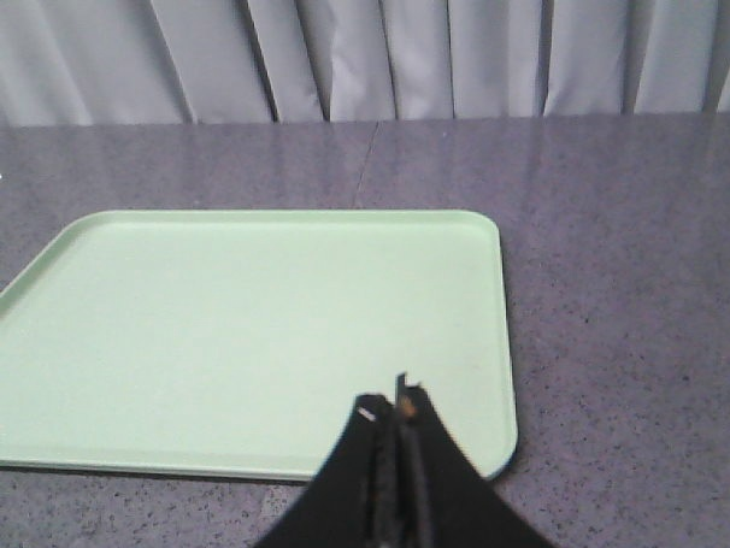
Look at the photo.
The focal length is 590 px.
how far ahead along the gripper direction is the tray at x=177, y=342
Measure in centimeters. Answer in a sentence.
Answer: The tray at x=177, y=342 lies ahead of the gripper tips, along the gripper axis, by 26.5 cm.
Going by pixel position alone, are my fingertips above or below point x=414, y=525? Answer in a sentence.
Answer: The fingertips appear above point x=414, y=525 in the picture.
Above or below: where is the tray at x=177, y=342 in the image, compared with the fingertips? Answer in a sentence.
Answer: In the image, the tray at x=177, y=342 is above the fingertips.
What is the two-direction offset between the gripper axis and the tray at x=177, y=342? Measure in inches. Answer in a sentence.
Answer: The in-plane displacement from the gripper axis to the tray at x=177, y=342 amounts to 5.7 in to the left and 4.5 in down.
